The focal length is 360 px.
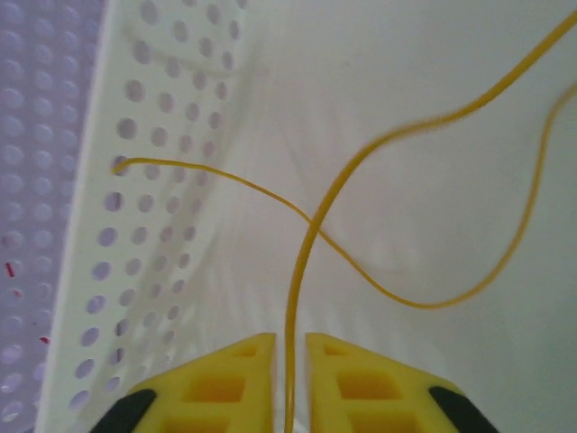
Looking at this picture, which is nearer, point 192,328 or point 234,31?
point 234,31

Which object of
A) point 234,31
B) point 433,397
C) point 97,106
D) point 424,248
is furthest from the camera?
point 234,31

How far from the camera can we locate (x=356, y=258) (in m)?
0.165

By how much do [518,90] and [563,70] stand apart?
0.046 feet

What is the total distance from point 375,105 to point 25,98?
17.9 cm

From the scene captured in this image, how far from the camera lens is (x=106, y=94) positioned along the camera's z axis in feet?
0.426

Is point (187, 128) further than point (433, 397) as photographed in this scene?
Yes

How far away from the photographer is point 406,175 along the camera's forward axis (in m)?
0.154

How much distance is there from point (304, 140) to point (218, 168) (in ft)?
0.161

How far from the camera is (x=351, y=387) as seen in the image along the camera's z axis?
72 mm

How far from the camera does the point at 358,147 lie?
0.537 feet

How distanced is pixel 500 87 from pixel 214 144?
131 millimetres

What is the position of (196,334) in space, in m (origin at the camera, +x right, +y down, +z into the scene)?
(-0.052, 0.068, 0.207)

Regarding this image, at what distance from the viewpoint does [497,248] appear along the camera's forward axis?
0.138 m

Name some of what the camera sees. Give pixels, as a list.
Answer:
- thinner yellow cable (406, 302)

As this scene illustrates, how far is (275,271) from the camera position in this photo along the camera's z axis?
18.4 centimetres

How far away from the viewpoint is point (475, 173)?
141 mm

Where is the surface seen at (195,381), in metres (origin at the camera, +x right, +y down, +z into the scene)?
(-0.018, 0.033, 0.071)
